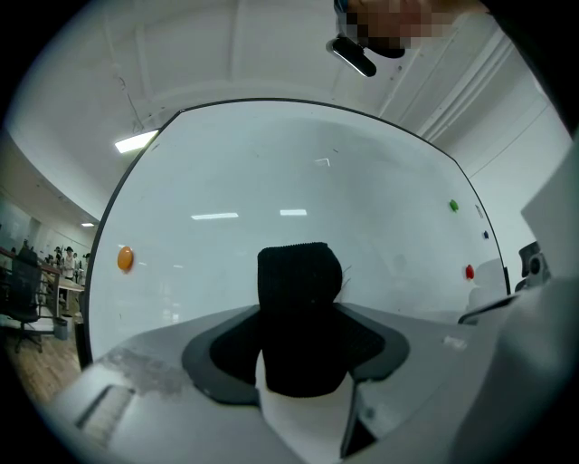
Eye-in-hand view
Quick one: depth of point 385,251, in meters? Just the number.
0.142
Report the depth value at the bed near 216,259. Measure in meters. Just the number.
No bed visible
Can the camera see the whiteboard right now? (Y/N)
Y
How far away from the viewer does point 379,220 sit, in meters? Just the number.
0.157
